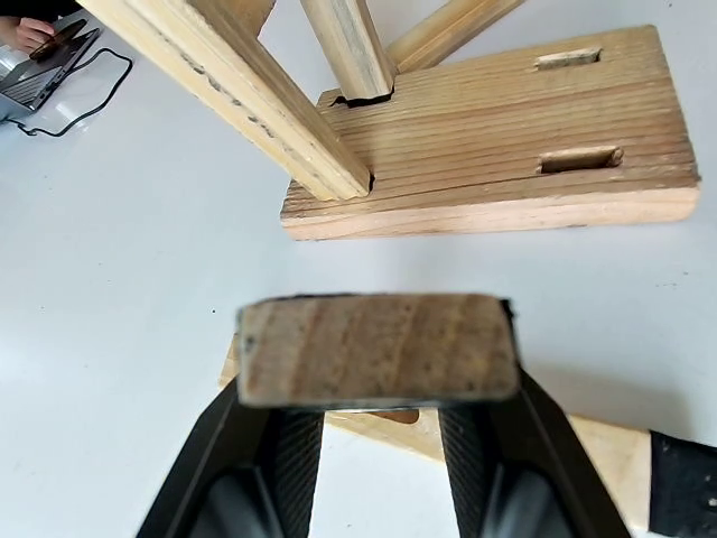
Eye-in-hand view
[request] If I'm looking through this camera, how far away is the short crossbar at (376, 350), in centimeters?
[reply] 5.5 cm
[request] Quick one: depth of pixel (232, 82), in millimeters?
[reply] 141 mm
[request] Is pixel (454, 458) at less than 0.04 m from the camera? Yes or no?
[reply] no
